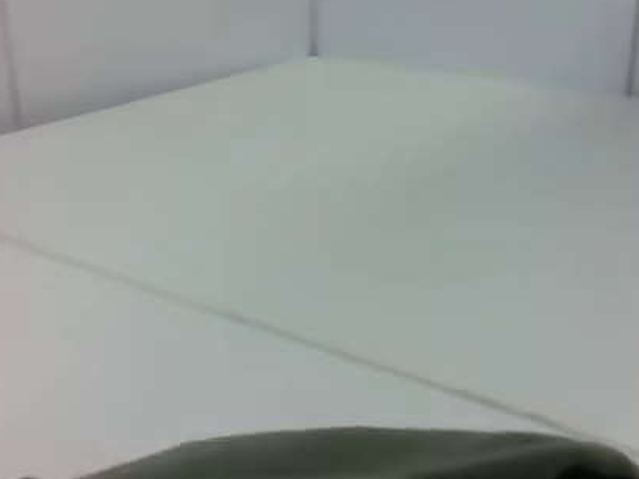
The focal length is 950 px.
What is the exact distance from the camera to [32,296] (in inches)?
21.21

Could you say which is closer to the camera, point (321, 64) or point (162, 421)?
point (162, 421)

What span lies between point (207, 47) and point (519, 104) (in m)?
0.346

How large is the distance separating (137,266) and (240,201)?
13.1 cm

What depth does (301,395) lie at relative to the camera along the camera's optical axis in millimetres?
433

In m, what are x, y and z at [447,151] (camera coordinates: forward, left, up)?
(0.797, -0.108, 0.075)

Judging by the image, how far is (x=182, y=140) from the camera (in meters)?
0.842

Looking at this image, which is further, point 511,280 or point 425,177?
point 425,177

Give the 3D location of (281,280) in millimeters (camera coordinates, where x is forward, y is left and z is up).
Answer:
(550, 22, -24)

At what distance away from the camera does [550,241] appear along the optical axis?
599 millimetres

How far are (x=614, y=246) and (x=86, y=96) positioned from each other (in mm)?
564

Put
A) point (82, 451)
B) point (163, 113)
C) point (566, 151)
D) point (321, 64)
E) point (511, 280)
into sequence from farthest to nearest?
point (321, 64) → point (163, 113) → point (566, 151) → point (511, 280) → point (82, 451)

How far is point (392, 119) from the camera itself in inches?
35.30

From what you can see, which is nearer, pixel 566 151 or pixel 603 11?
pixel 566 151

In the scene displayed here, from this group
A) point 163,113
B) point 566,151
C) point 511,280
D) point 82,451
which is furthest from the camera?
point 163,113

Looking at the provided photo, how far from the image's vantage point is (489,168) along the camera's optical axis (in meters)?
0.748

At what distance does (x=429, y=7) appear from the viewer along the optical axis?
3.459 ft

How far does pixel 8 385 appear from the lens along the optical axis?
1.468ft

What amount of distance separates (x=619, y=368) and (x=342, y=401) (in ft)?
0.437

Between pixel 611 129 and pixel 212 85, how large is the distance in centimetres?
43.2

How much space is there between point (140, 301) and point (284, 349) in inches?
3.98

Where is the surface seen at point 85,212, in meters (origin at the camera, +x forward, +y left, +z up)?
(0.670, 0.164, 0.019)

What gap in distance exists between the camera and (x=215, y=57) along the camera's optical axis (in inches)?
41.49
